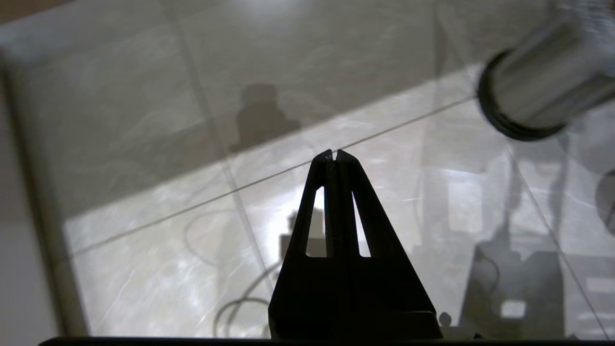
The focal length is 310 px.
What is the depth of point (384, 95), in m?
0.726
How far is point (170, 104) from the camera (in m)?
0.720
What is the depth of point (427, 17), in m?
0.770
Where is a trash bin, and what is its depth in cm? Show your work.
Pixel: (547, 78)
Endpoints: (534, 32), (583, 113)
Size in the image = √((583 − 534)² + (113 − 32)²) = 95 px
True size ≈ 17.4 cm
Distance = focal length × true size ÷ size in the image = 310 × 17.4 ÷ 95 = 56.8 cm
